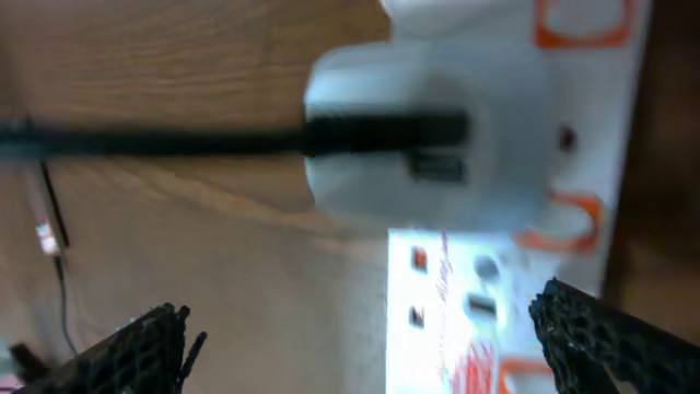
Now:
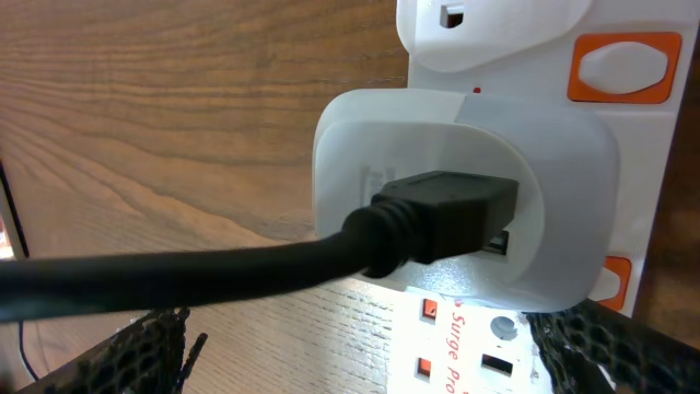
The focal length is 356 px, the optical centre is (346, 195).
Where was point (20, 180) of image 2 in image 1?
[60, 175]
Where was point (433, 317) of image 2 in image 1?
[424, 267]
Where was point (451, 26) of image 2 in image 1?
out of view
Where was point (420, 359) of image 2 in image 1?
[413, 306]
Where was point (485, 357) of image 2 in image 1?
[470, 296]
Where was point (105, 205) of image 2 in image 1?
[134, 192]
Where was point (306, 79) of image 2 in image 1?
[308, 57]
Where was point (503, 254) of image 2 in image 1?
[462, 182]
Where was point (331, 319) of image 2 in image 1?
[339, 284]
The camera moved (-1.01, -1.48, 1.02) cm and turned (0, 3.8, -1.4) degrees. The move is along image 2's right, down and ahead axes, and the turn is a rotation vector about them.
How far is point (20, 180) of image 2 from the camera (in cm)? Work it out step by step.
Same point in image 1: (60, 175)
Lens distortion: small
Corrected for the turn = (60, 175) rotated by (0, -3.8, 1.4) degrees = (20, 166)
Parallax in y = 166 - 180 = -14 px
Pixels from centre = 166 - 195 = -29 px
Depth = (focal length * move down - pixels from centre * move ahead) / parallax = (356 * (-1.48) - (-29) * 1.02) / (-14) = (-526.88 - (-29.58)) / (-14) = -497.3 / (-14) = 35.5 cm
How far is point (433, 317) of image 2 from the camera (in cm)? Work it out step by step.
Same point in image 1: (424, 267)
Lens distortion: small
Corrected for the turn = (424, 267) rotated by (0, -3.8, 1.4) degrees = (398, 268)
Parallax in y = 268 - 317 = -49 px
Pixels from centre = 268 - 195 = 73 px
Depth = (focal length * move down - pixels from centre * move ahead) / parallax = (356 * (-1.48) - 73 * 1.02) / (-49) = (-526.88 - 74.46) / (-49) = -601.34 / (-49) = 12.3 cm
